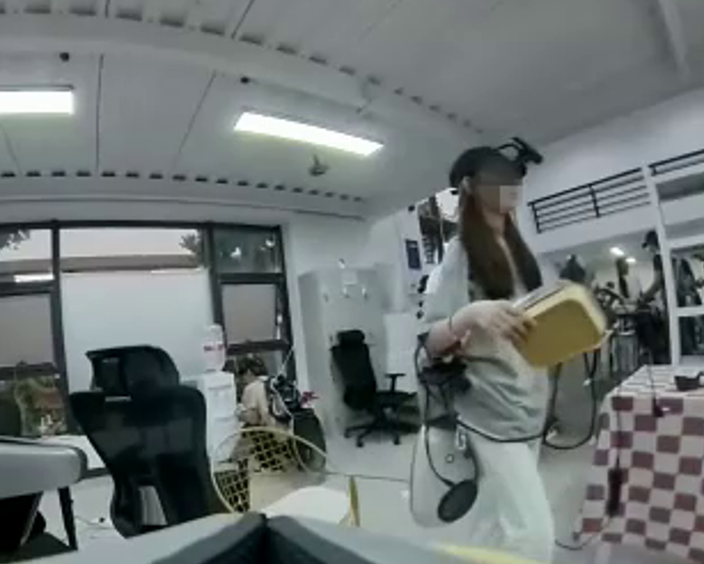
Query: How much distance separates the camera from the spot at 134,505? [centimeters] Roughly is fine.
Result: 94 centimeters
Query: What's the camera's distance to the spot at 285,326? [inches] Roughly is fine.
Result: 170 inches
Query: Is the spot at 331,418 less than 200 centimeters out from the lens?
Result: no
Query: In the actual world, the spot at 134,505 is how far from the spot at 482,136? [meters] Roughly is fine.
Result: 4.24 meters
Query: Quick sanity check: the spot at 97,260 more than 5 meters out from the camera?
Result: no
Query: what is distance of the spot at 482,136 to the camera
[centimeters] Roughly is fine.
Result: 368 centimeters
